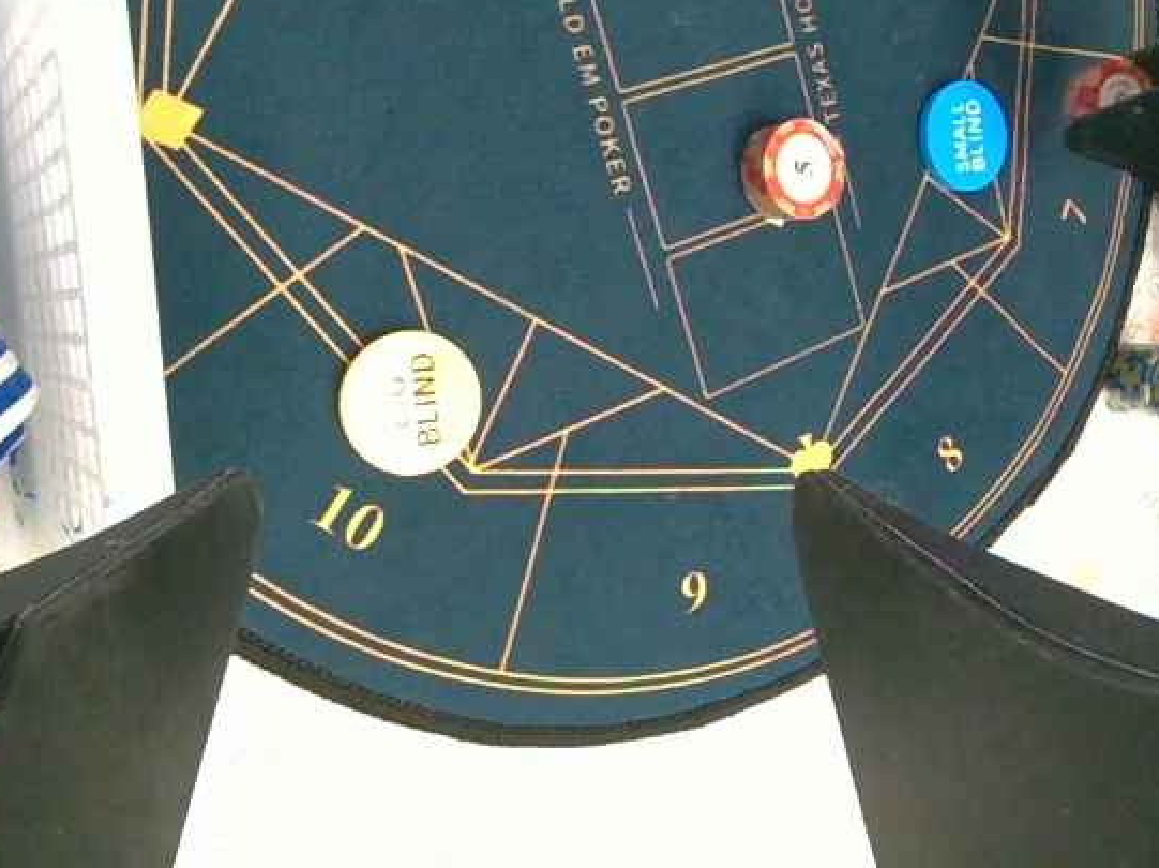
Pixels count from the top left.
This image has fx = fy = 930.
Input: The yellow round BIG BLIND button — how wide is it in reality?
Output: 5.0 centimeters
